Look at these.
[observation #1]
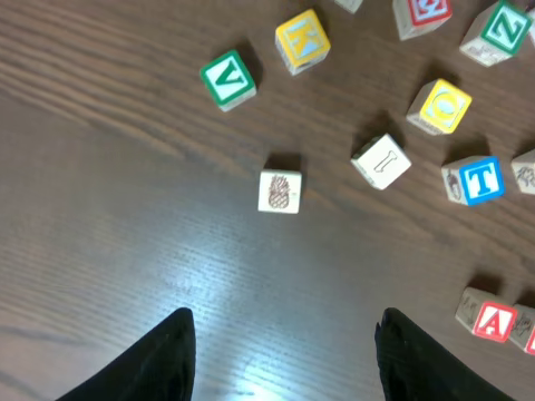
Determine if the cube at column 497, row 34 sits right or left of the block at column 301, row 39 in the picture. right
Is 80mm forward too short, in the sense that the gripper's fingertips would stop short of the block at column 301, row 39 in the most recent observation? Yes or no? yes
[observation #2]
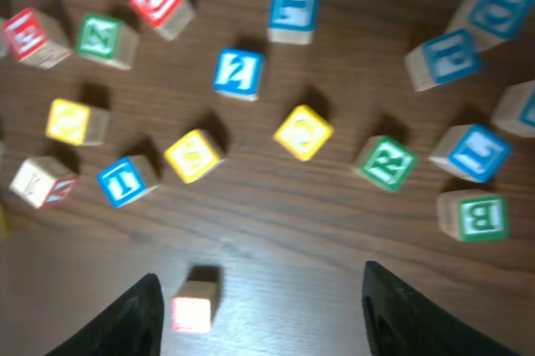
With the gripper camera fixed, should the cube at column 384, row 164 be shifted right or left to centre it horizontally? left
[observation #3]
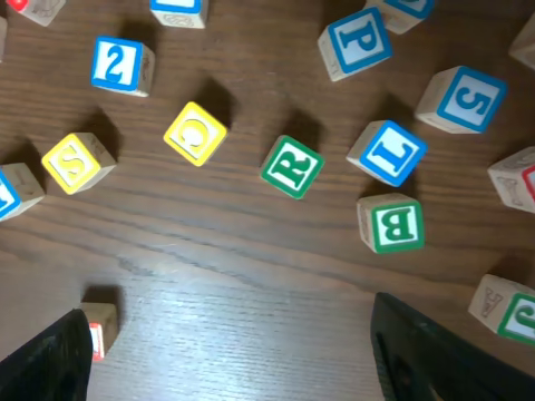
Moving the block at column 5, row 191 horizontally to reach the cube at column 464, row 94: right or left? right
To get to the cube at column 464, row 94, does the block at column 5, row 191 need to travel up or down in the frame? up
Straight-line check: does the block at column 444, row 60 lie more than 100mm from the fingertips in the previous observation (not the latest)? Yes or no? yes
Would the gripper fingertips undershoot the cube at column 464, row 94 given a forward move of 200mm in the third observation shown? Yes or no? no
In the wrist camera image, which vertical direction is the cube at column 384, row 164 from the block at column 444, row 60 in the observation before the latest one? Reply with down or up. down
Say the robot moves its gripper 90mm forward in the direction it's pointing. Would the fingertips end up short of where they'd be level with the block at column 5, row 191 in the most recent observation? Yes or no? yes
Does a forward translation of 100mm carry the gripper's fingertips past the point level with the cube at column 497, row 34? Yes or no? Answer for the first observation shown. no
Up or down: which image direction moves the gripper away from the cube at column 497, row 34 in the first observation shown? down
